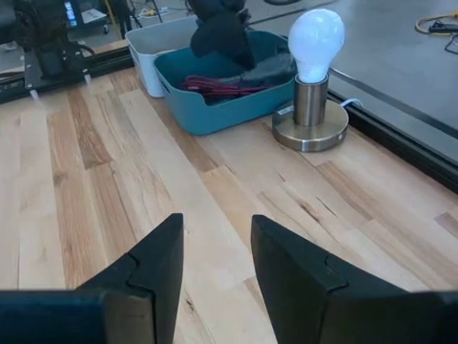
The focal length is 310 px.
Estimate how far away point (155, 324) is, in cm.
6.0
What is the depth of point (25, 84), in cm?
58.6
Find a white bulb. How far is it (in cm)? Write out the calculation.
Location: (316, 37)
Endpoints: (289, 31), (335, 56)
Apparent size = √((335 − 289)² + (56 − 31)²) = 52 px
Actual size ≈ 5.7 cm
Distance = focal length × actual size / apparent size = 310 × 5.7 / 52 = 34.0 cm
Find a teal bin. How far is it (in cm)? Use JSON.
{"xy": [201, 118], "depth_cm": 41.8}
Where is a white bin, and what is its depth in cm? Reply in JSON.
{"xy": [163, 37], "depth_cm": 60.0}
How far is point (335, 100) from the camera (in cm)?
44.1
